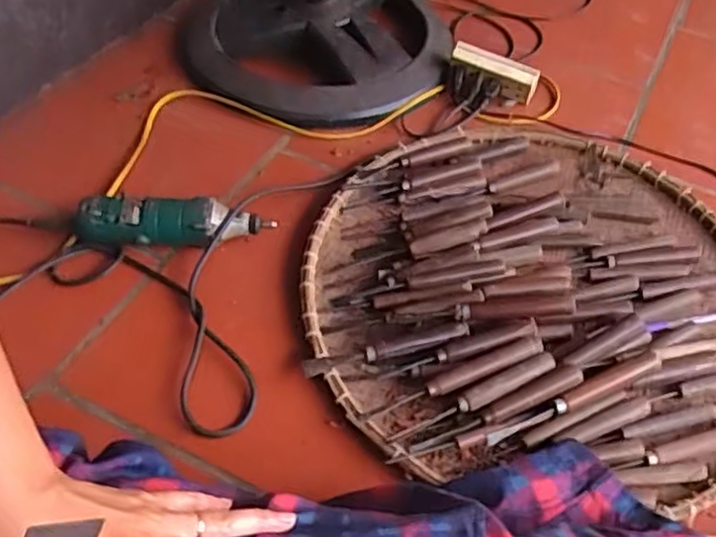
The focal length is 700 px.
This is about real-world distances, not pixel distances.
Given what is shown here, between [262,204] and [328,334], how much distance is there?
182 millimetres

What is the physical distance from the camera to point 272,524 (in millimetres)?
449

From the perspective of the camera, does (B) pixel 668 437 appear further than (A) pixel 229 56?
No

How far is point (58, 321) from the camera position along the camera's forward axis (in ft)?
2.454

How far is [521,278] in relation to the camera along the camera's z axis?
0.770 metres

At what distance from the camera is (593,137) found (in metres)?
0.932

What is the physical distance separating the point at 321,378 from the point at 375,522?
0.232m

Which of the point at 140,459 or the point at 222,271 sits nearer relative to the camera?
the point at 140,459

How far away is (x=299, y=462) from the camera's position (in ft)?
2.081

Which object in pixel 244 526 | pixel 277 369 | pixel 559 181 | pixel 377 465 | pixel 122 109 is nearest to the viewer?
pixel 244 526

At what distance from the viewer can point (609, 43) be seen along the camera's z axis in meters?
1.131

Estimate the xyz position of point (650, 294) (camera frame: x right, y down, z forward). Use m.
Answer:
(0.331, 0.029, 0.772)

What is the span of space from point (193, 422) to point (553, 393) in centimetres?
33.9

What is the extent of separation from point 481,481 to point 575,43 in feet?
2.698

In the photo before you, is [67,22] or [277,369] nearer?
[277,369]

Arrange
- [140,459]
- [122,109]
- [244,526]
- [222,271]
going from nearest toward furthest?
1. [244,526]
2. [140,459]
3. [222,271]
4. [122,109]

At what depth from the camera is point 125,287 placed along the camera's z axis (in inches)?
30.47

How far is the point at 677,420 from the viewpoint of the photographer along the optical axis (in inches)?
26.15

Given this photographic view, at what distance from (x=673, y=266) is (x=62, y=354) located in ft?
2.200

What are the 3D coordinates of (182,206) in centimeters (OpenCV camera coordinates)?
(-19.1, -6.8, 78.5)

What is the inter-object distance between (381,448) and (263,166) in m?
0.427

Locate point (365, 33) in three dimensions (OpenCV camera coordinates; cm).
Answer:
(1.1, -34.0, 101.4)

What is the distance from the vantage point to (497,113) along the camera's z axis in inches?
39.14
